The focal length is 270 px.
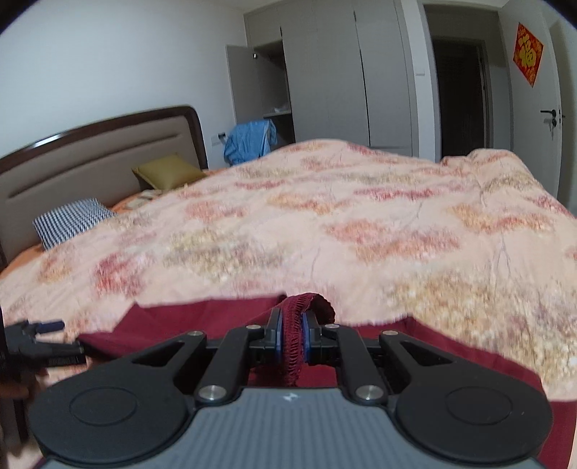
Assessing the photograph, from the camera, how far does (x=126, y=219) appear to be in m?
0.80

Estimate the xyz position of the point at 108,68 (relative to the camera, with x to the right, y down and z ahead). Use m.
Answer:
(-1.368, -1.374, 1.283)

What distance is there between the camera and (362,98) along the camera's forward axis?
7.215ft

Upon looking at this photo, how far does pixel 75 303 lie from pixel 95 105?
5.805 feet

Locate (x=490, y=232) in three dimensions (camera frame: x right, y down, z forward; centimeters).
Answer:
(40.0, -3.9, 43.0)

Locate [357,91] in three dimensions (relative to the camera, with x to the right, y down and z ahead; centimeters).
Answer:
(62.5, -154.1, 218.3)

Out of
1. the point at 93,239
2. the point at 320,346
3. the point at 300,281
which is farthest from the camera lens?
the point at 93,239

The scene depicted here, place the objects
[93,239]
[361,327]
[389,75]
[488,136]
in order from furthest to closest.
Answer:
[488,136], [389,75], [93,239], [361,327]

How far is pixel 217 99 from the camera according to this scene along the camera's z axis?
228.7 cm

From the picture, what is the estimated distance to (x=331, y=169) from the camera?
110.8cm

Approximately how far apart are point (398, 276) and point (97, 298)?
52.5 cm

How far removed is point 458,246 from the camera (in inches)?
16.20

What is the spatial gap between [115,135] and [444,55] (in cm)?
405.8

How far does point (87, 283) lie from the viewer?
1.499 feet

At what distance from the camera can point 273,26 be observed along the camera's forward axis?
218.4cm

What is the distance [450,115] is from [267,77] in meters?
2.56

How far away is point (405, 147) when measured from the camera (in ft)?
7.36

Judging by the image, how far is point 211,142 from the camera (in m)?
2.35

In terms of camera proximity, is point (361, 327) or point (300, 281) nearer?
point (361, 327)

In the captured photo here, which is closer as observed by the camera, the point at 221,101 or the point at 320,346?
the point at 320,346

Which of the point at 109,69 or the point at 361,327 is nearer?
the point at 361,327

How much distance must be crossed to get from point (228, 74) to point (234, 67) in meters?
0.14

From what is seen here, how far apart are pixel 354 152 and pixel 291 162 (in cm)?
34.0
